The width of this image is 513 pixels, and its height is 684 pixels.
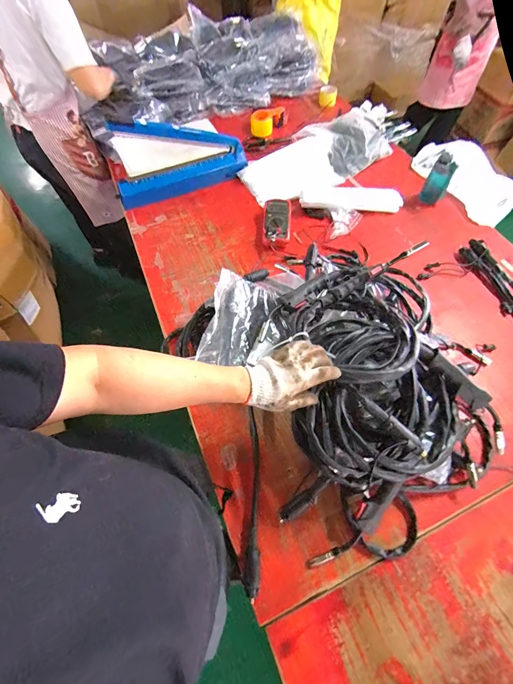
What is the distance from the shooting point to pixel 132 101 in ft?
4.139

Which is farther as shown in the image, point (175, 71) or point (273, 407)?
point (175, 71)

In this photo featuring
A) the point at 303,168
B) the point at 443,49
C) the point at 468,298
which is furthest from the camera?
the point at 443,49

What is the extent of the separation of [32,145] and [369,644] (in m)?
1.869

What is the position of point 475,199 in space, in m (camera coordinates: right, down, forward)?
(0.854, -0.554, 1.150)

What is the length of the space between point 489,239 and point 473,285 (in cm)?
22.1

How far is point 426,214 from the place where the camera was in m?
1.098

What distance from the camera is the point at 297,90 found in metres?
1.500

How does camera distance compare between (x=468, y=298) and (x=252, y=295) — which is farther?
(x=468, y=298)

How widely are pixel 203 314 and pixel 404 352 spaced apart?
51.8cm

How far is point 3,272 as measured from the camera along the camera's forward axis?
1084 mm

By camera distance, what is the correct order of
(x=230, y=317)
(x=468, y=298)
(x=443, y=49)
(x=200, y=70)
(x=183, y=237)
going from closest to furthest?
(x=230, y=317) < (x=468, y=298) < (x=183, y=237) < (x=200, y=70) < (x=443, y=49)

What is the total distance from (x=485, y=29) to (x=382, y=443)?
8.476 feet

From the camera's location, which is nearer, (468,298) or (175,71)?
(468,298)

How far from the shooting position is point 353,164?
121.2 centimetres

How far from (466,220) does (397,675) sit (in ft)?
4.157

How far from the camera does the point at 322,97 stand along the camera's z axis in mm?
1457

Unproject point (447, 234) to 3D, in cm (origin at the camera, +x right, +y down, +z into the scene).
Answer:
(66.8, -37.6, 103.3)

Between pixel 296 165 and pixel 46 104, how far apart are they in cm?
93.6

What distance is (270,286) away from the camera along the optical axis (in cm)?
84.7

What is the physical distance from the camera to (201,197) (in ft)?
4.026

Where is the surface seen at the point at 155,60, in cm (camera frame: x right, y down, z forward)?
(-45.7, -127.2, 136.1)

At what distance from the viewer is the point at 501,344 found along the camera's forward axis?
2.861 ft
